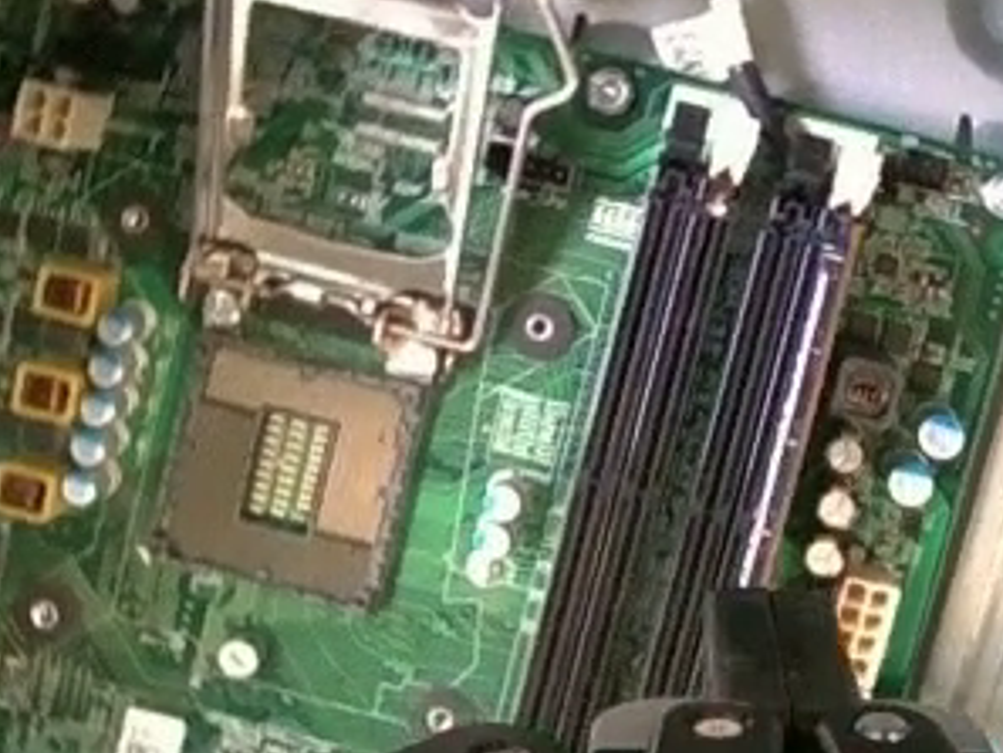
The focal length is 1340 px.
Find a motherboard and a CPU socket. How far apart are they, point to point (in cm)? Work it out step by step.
Motherboard: at (288, 362), depth ≈ 23.6 cm
CPU socket: at (295, 454), depth ≈ 23.9 cm
Offset across the image ≈ 1.7 cm
Depth offset = 23.9 - 23.6 = 0.3 cm
Total distance = sqrt(offset across the image^2 + depth offset^2) = sqrt(1.7^2 + 0.3^2) = 1.7 cm
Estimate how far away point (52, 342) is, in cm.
23.8
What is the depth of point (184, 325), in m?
0.24
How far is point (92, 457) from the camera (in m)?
0.23
